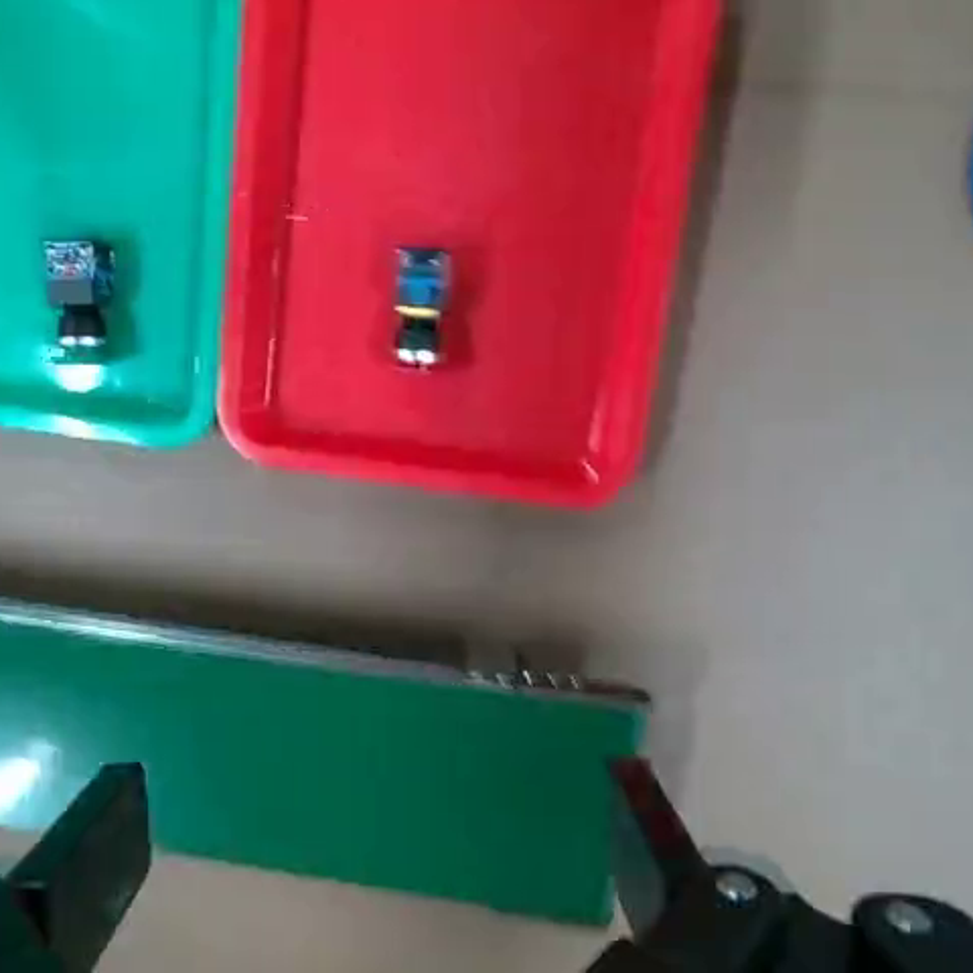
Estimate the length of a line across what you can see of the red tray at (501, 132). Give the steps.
True size ≈ 26.1 cm
Edge pixels: (233, 225), (676, 255)
Apparent size = sqrt((676 - 233)^2 + (255 - 225)^2) = 444 px
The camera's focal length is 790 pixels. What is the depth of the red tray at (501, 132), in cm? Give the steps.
Distance from the camera = focal length * true size / apparent size = 790 * 26.1 / 444 = 46.4 cm
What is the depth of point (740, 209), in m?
0.47
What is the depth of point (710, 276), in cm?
47.8
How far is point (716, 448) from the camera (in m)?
0.50
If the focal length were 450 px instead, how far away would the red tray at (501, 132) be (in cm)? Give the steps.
Distance from the camera = focal length * true size / apparent size = 450 * 26.1 / 444 = 26.5 cm
